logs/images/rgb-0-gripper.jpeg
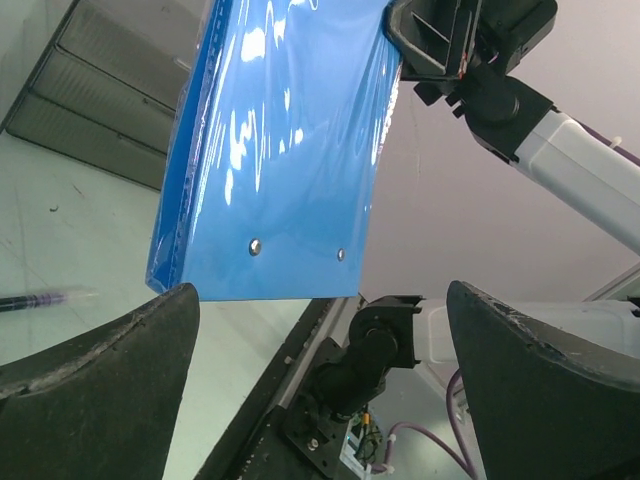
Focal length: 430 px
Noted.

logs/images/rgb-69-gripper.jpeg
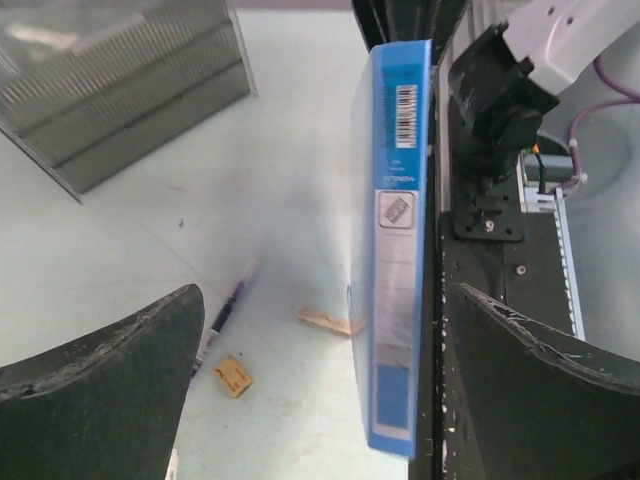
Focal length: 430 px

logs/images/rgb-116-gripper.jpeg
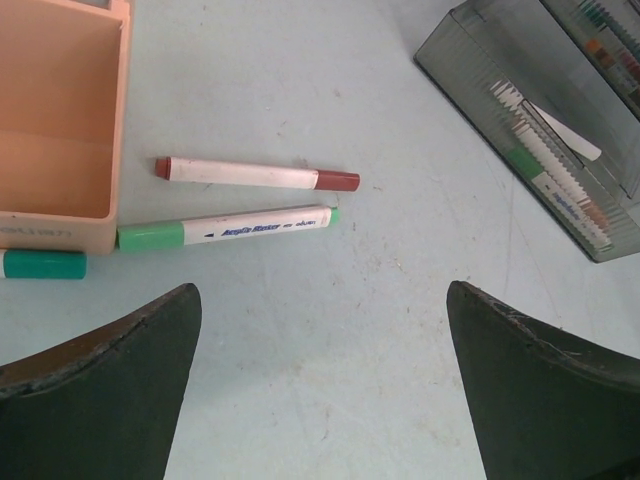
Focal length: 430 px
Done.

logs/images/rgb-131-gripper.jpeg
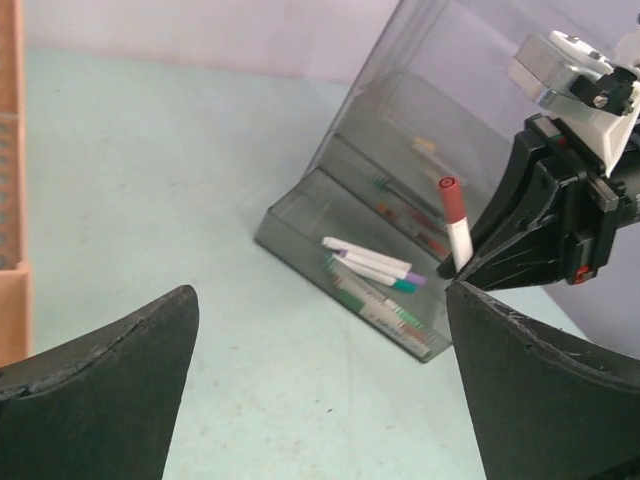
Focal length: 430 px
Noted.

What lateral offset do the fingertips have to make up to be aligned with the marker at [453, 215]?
About 8.1 cm right.
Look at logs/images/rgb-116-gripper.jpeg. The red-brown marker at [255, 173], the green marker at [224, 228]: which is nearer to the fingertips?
the green marker
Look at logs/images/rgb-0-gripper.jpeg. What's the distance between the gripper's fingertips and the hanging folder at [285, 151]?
About 8.0 cm from the hanging folder at [285, 151].
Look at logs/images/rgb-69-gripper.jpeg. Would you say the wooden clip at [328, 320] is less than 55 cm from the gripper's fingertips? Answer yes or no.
Yes.
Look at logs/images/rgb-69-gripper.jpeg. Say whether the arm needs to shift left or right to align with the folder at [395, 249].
Right, I think.
